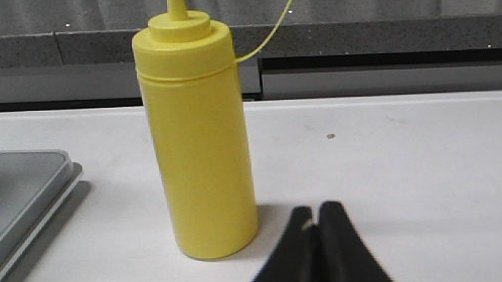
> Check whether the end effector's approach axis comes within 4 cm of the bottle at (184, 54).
No
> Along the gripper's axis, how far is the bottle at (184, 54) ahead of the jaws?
Close to 7.3 in.
